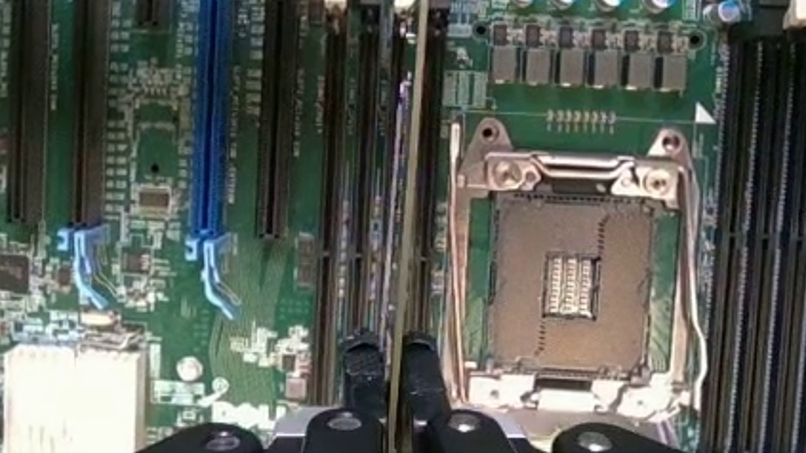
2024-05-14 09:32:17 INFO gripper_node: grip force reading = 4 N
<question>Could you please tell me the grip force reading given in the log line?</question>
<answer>4 N</answer>
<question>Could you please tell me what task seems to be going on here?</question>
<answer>Handling a memory module</answer>
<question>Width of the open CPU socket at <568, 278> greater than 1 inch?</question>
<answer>Yes.</answer>
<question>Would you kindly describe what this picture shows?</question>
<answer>A gripper holds a thin upright board over a green Dell motherboard with memory slots, expansion slots and a processor socket.</answer>
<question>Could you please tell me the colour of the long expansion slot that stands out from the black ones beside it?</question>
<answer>It is blue.</answer>
